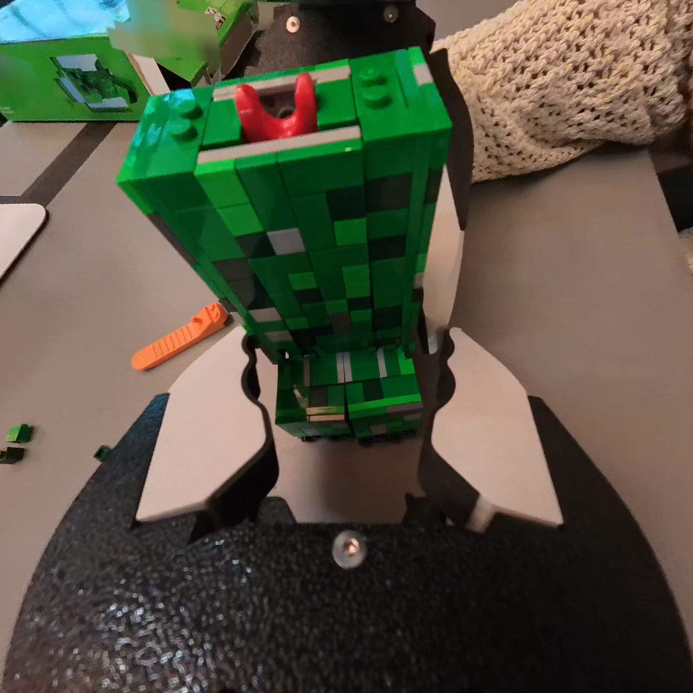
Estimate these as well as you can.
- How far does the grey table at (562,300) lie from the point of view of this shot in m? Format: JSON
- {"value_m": 0.19}
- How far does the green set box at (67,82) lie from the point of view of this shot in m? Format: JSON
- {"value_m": 0.33}
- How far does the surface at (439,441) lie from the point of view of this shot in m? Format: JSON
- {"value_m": 0.07}
